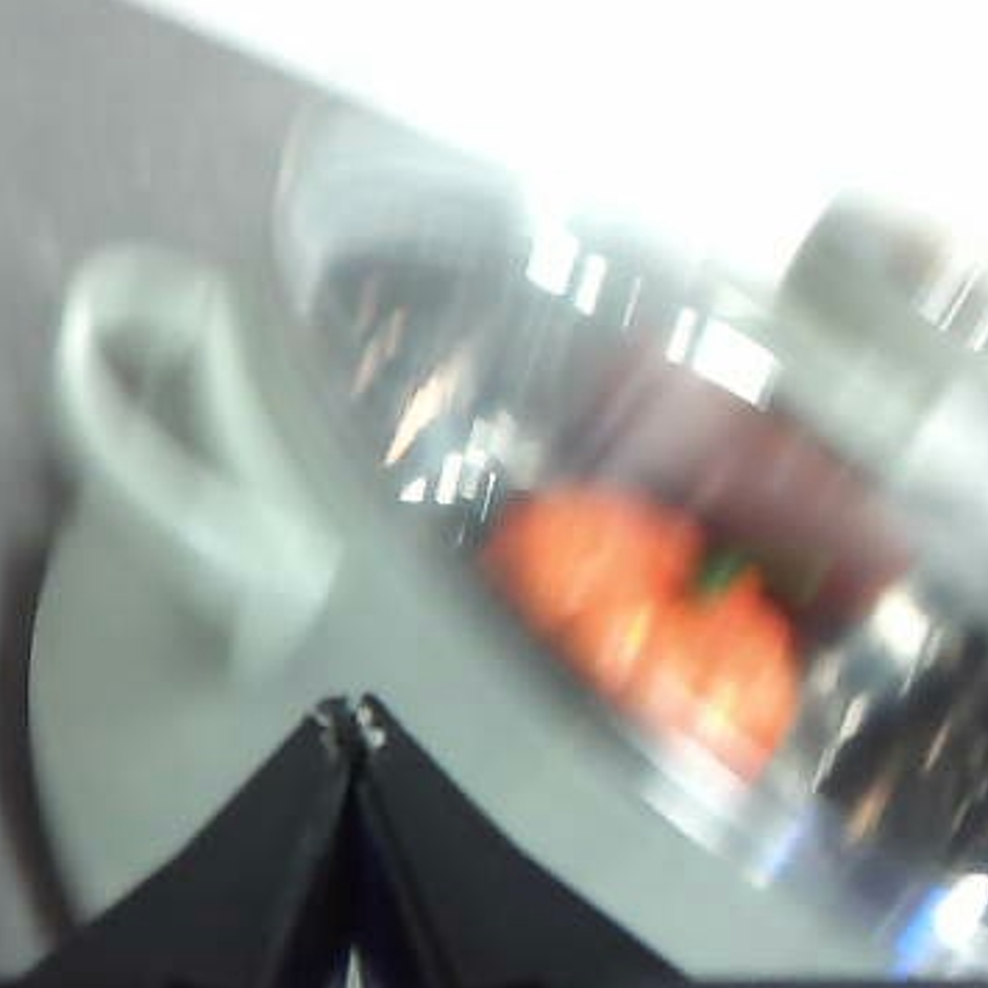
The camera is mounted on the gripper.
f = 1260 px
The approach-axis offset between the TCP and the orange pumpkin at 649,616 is 14.4 cm.
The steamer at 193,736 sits 10.0 cm from the gripper's fingertips.
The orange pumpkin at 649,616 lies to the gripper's right.
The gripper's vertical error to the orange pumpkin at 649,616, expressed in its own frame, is 5.8 cm down.
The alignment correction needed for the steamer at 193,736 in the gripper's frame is 2.8 cm left and 5.1 cm down.
